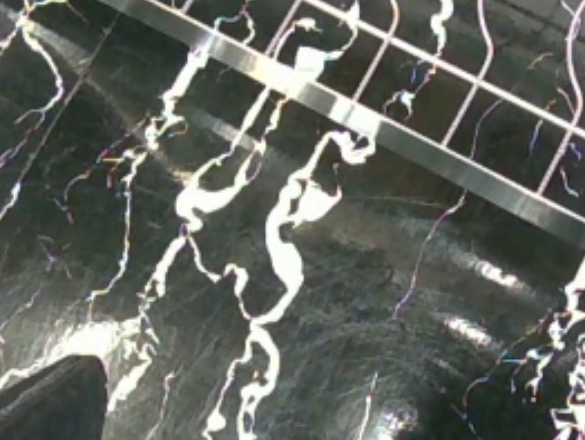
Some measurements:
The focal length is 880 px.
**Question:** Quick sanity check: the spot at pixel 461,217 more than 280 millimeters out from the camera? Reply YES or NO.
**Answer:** YES

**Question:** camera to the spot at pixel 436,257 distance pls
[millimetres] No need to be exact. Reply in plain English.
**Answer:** About 356 millimeters from the camera.

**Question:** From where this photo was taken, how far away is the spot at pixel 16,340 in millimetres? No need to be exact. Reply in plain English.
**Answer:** Depth: 374 millimeters.

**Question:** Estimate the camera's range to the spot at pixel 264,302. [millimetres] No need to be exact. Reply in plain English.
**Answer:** It's about 362 millimeters away.

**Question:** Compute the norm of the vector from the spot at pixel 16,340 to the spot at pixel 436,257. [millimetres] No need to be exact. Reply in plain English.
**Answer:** About 179 millimeters, straight-line.

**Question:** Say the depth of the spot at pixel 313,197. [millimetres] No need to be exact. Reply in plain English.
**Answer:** 370 millimeters from the camera.

